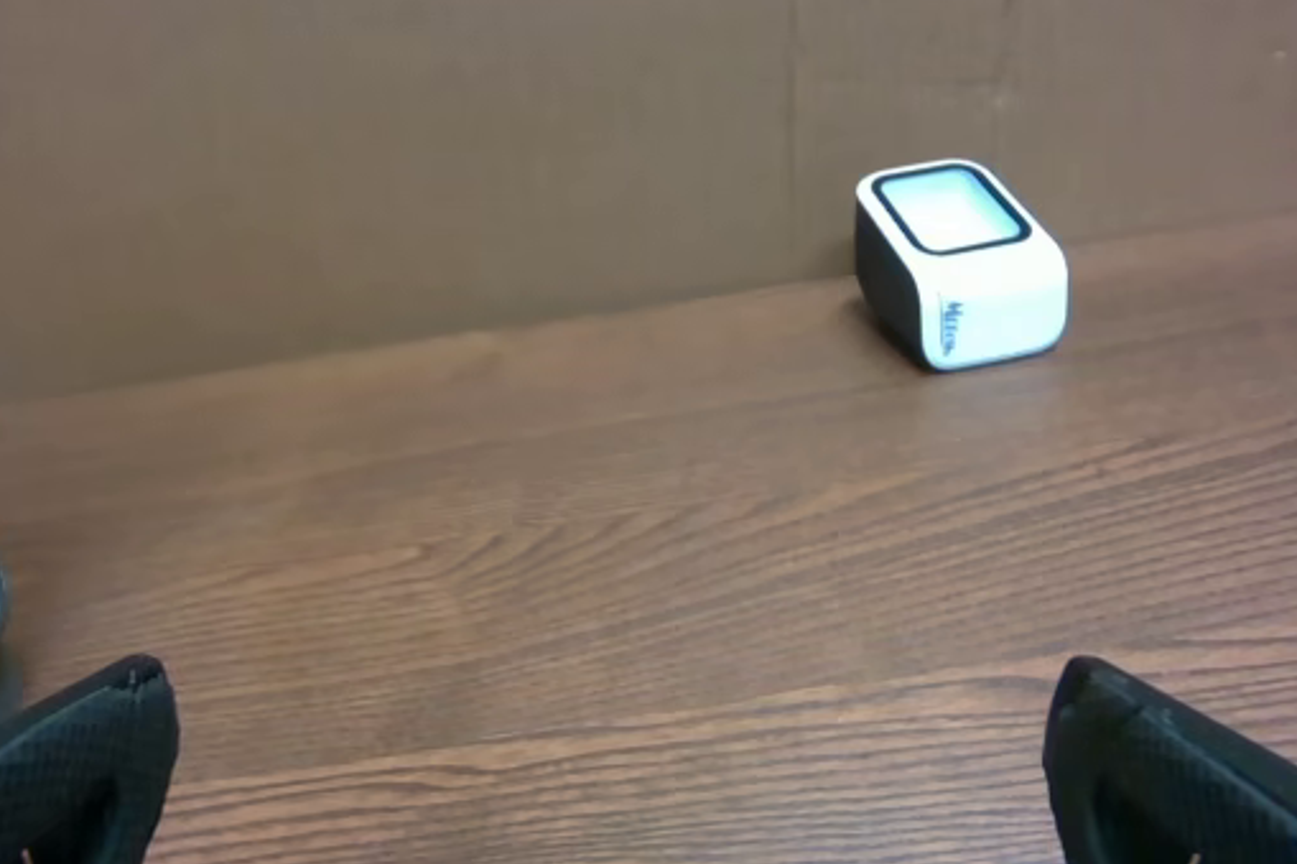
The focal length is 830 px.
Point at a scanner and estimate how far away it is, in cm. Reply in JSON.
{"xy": [959, 266], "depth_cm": 46.5}
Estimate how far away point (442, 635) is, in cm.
34.9
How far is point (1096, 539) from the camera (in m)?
0.35
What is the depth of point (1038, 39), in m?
0.56
